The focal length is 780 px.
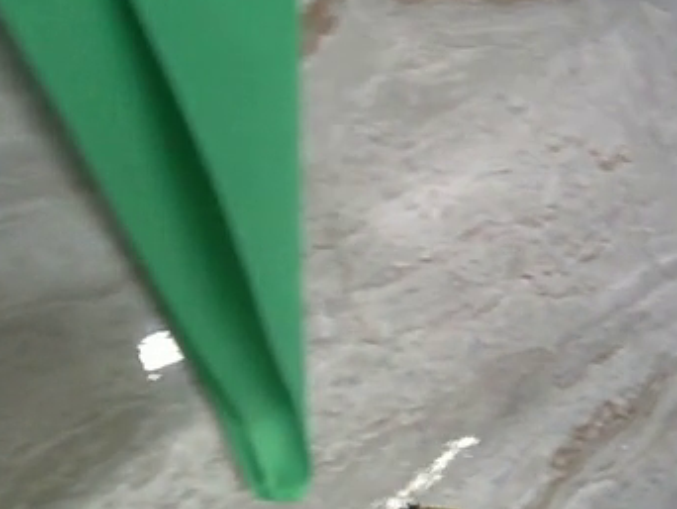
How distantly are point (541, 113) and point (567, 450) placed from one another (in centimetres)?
8.0

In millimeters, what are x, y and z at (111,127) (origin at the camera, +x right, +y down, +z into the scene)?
(-27, -15, 94)

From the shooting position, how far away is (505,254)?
0.500 feet

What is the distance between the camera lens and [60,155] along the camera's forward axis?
95 mm

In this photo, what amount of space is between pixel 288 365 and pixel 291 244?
0.71 inches

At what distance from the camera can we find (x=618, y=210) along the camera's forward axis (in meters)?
0.177

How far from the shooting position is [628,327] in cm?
18.9

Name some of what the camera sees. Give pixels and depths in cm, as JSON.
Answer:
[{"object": "desk", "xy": [644, 181], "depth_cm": 18.2}, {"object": "plane", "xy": [177, 82], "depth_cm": 9.6}]

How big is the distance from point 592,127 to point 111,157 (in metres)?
0.108

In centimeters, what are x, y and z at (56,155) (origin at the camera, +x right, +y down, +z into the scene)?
(-3.3, -1.2, 9.4)

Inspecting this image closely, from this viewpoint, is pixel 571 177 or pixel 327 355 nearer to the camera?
pixel 327 355

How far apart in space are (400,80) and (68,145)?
0.181 feet

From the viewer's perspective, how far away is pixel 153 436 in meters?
0.109

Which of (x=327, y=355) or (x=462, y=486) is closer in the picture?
(x=327, y=355)

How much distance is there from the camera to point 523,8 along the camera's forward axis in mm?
143

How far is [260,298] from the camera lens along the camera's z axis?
110 millimetres

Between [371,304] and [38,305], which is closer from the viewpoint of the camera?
[38,305]

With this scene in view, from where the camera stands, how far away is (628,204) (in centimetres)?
17.9
